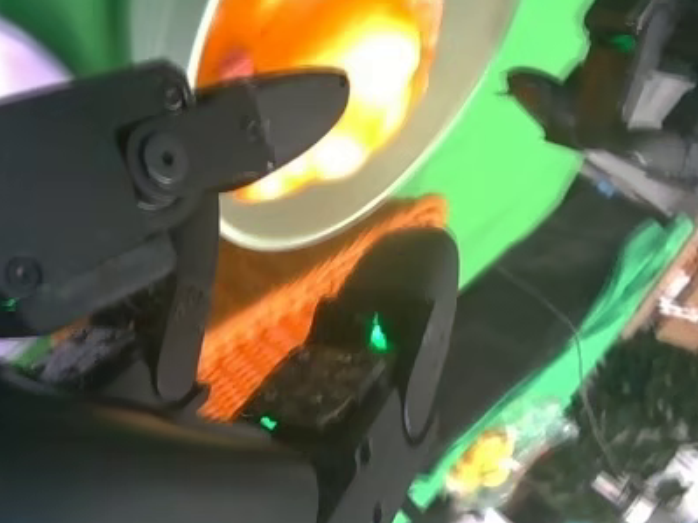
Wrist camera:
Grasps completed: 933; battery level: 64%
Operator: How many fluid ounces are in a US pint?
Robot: There are 16 US fluid ounces in a US pint.
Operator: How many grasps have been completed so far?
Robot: The robot has completed 933 grasps.
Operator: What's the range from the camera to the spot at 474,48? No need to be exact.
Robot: 15 inches
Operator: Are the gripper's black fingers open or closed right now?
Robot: They're open.
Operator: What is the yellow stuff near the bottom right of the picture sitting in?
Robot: A clear plastic bag.
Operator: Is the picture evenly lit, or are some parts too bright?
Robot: Part of it is overexposed.
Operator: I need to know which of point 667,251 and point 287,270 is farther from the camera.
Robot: point 667,251
